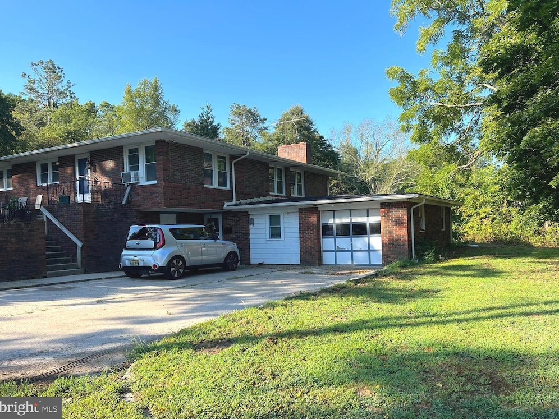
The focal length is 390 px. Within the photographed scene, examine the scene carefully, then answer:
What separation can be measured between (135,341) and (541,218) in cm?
1551

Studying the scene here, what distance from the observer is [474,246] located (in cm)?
2190

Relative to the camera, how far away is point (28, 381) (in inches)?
154

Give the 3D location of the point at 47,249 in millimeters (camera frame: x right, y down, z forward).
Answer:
(-8169, 1422, 13677)

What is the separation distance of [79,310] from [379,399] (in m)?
6.14

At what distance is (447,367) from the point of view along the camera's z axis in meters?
3.88

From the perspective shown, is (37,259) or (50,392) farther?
(37,259)

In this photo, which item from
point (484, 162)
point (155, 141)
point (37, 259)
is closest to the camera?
point (37, 259)

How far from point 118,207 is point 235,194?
194 inches

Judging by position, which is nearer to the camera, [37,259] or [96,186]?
[37,259]

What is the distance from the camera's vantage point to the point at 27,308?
754 centimetres

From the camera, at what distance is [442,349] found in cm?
437

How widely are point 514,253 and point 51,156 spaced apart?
69.0ft

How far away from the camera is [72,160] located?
56.2ft

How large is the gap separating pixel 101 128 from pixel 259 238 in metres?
34.2

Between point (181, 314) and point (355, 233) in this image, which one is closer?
point (181, 314)

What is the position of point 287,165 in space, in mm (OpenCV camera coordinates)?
(438, -2348, 20779)

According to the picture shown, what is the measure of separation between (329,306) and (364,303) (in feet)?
2.31

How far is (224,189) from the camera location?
16964mm

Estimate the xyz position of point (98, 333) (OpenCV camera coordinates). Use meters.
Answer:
(-2.66, 1.82, 5.71)

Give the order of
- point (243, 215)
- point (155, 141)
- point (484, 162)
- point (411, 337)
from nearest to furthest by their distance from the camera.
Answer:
point (411, 337) → point (155, 141) → point (243, 215) → point (484, 162)

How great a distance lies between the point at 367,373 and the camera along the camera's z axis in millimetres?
3783

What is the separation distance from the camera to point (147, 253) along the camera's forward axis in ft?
36.9
